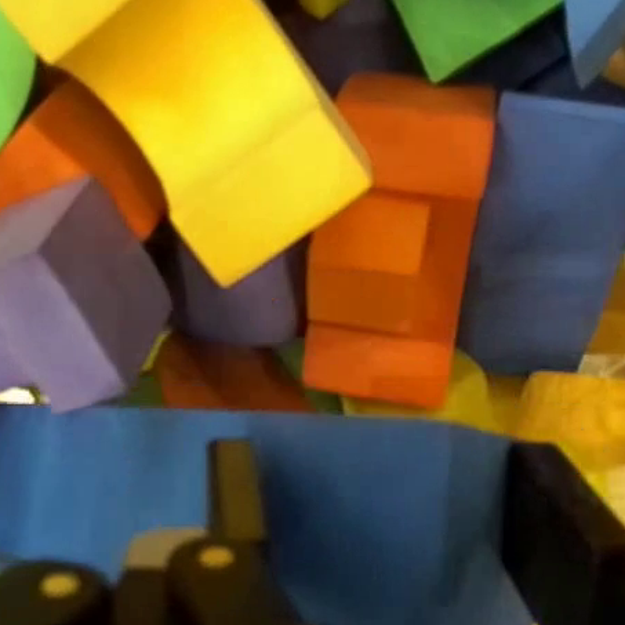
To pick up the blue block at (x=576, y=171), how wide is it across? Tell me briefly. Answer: Best guess: 1.3 inches.
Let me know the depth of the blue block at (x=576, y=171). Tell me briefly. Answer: 8.7 inches from the camera.
